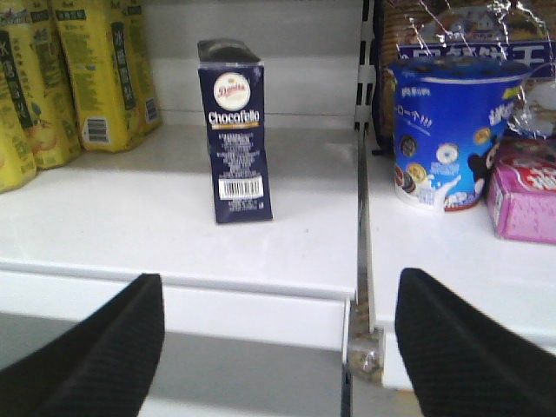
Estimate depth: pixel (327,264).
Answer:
275 mm
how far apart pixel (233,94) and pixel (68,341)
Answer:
220 mm
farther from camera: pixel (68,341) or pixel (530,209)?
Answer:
Pixel (530,209)
